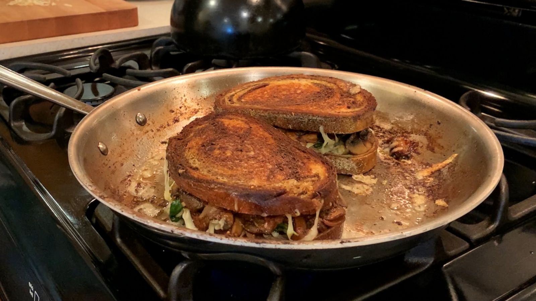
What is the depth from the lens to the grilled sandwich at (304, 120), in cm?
45.0
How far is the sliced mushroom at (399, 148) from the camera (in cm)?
46.1
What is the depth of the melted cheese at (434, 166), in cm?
43.3
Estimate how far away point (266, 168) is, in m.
0.345
